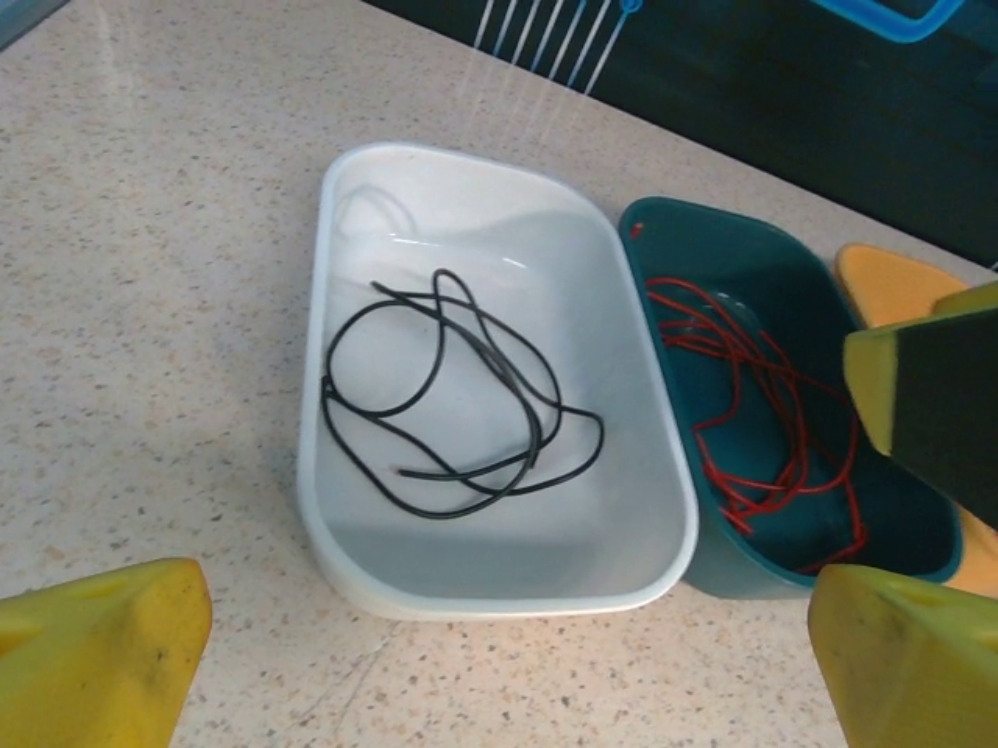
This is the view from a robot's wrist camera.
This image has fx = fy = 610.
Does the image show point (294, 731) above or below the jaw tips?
In the image, point (294, 731) is below the jaw tips.
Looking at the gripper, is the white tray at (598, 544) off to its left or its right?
Right, judging by the image.
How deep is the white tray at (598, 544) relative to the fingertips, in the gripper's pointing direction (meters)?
Still 0.159 meters.
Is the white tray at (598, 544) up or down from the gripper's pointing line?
Go down.
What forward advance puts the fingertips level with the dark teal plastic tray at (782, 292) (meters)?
About 0.340 meters.
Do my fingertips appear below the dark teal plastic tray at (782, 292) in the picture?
Yes.
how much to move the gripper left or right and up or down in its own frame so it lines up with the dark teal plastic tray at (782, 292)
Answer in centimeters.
Go 19.1 centimeters right and 6.9 centimeters down.
